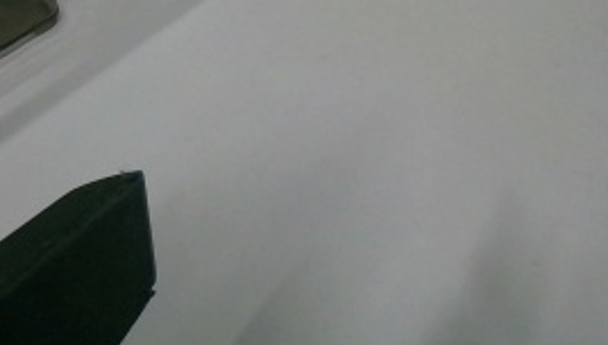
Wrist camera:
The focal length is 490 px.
Q: What is the distance between the camera and point column 497, row 278 (mm)?
A: 135
Q: Is it the case that point column 234, row 37 is closer to the camera than point column 314, row 182? (Y/N)
A: N
Q: Give the 3D distance separating point column 436, row 164 and point column 234, row 37. Answer in mm.
A: 91
Q: Give me the depth of point column 107, row 125. Answer in mm.
A: 163
Q: More than 210 millimetres between the camera and point column 436, row 164? (Y/N)
A: N
